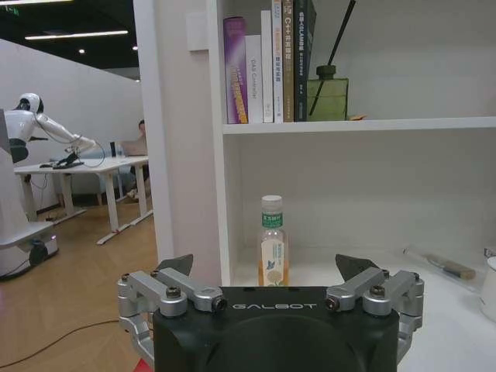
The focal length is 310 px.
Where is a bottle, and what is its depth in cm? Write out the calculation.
Location: (273, 249)
Opposite edges: (260, 240), (287, 240)
Size in pixels = 287 − 260 = 27 px
Physical size ≈ 5.5 cm
Depth = focal length × physical size / size in pixels = 310 × 5.5 / 27 = 63.1 cm
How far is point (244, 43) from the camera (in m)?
0.596
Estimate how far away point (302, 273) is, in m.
0.712
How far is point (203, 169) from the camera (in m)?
0.856
